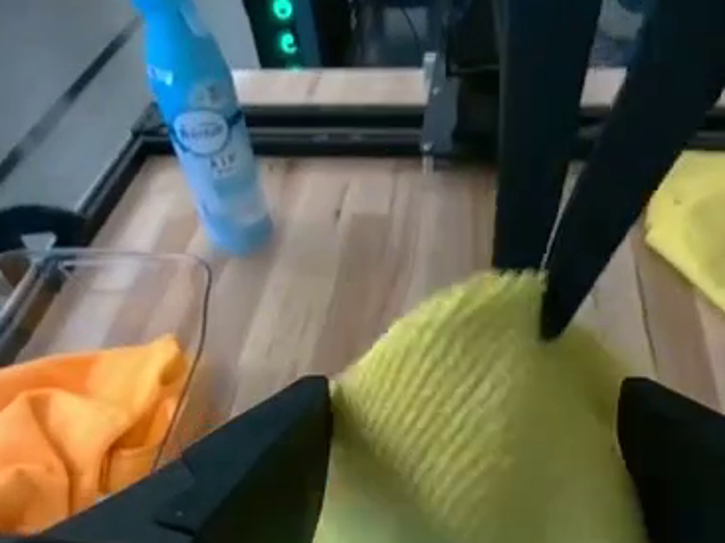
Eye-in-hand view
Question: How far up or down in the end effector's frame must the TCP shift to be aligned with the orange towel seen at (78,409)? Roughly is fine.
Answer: It's 0.14 meters down in the gripper's frame.

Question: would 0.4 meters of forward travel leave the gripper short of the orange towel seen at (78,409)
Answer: no

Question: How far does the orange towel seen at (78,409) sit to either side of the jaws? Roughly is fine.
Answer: I'd say 0.22 meters left.

